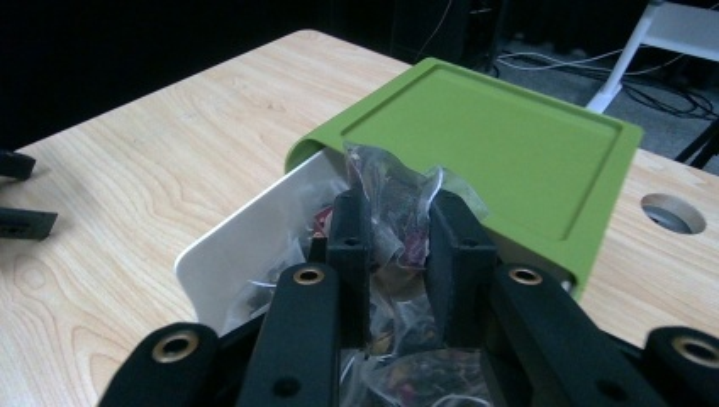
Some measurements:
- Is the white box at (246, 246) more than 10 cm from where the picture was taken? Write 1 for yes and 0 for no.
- 1
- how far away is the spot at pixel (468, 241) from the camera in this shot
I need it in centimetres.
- about 7.7 cm
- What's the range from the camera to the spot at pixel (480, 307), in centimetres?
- about 7.6 cm
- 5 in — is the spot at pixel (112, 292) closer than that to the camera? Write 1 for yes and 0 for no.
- 0
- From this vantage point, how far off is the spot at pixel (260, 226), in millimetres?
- about 185 mm
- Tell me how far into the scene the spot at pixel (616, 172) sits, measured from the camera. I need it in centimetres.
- about 17.4 cm
